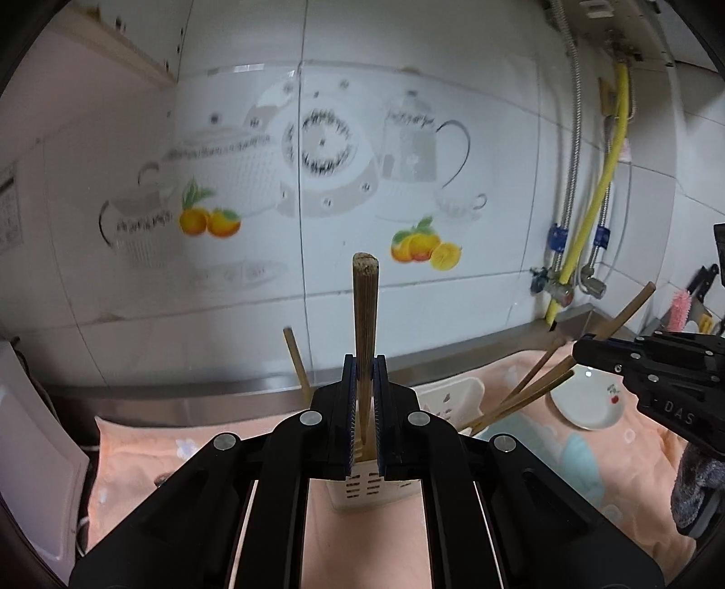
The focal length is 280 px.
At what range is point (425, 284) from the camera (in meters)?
0.348

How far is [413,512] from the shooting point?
0.267m

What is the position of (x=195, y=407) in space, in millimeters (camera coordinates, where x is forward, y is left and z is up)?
(292, 221, -148)

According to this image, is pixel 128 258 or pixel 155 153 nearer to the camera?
pixel 155 153

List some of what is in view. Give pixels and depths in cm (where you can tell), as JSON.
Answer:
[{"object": "cream slotted utensil holder", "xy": [363, 487], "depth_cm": 23.9}, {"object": "wooden chopstick", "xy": [365, 313]}, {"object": "white board", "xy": [32, 453]}]

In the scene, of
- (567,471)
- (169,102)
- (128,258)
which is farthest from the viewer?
(567,471)

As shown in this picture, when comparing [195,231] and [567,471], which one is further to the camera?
[567,471]

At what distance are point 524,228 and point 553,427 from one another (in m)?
0.343

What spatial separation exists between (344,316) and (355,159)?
17.8 centimetres

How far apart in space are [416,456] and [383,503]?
0.302 metres

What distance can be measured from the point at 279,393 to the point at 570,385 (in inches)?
21.02

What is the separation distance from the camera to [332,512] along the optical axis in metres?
0.266

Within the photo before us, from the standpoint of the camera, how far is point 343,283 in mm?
314

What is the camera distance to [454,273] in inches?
14.02

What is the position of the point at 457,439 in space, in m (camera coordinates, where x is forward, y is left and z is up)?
(0.066, -0.026, -0.040)

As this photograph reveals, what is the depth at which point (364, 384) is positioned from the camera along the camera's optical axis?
0.119 m

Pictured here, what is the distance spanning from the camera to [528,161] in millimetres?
313

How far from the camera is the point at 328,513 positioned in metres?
0.264
